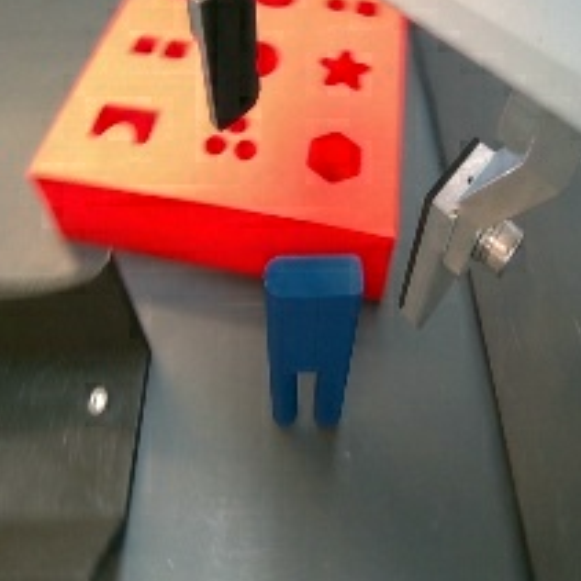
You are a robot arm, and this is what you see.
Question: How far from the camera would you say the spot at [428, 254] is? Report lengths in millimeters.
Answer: 116 mm

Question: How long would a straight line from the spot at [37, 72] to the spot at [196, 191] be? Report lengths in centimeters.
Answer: 24.4 cm

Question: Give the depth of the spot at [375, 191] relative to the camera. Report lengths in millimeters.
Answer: 259 mm

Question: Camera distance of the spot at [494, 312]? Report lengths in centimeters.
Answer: 26.3 cm

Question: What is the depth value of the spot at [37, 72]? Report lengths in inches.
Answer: 15.4 in

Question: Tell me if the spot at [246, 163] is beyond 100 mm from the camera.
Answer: yes

